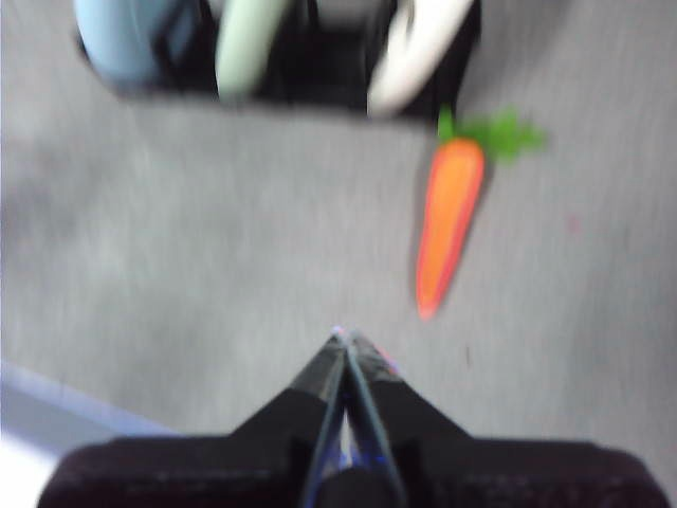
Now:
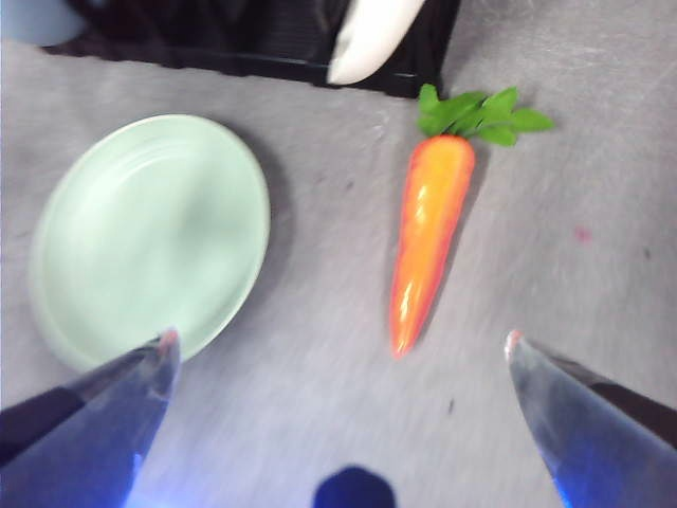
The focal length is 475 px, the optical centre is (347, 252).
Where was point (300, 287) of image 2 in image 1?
[339, 270]
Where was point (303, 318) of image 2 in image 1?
[341, 294]
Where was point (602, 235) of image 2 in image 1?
[590, 222]
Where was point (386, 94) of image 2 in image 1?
[411, 121]
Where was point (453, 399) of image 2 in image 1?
[470, 355]
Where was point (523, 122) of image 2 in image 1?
[523, 137]
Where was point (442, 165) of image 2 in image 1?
[458, 165]
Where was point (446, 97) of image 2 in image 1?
[459, 124]
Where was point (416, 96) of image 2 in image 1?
[434, 125]
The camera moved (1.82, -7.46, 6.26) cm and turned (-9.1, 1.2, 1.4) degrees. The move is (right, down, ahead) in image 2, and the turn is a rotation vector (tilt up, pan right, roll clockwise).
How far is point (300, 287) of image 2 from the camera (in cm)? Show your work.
Match in image 1: (339, 270)
Lens distortion: small
With the camera's turn undone = (339, 270) rotated by (9.1, -1.2, -1.4) degrees = (328, 195)
Shift in y = 195 - 287 = -92 px
Pixels from centre = 195 - 252 = -57 px
Depth = (focal length * move down - pixels from centre * move ahead) / shift = (475 * (-7.46) - (-57) * 6.26) / (-92) = (-3543.5 - (-356.82)) / (-92) = -3186.68 / (-92) = 34.6 cm
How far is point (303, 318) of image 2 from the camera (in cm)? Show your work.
Match in image 1: (341, 294)
Lens distortion: small
With the camera's turn undone = (341, 294) rotated by (9.1, -1.2, -1.4) degrees = (331, 219)
Shift in y = 219 - 318 = -99 px
Pixels from centre = 219 - 252 = -33 px
Depth = (focal length * move down - pixels from centre * move ahead) / shift = (475 * (-7.46) - (-33) * 6.26) / (-99) = (-3543.5 - (-206.58)) / (-99) = -3336.92 / (-99) = 33.7 cm
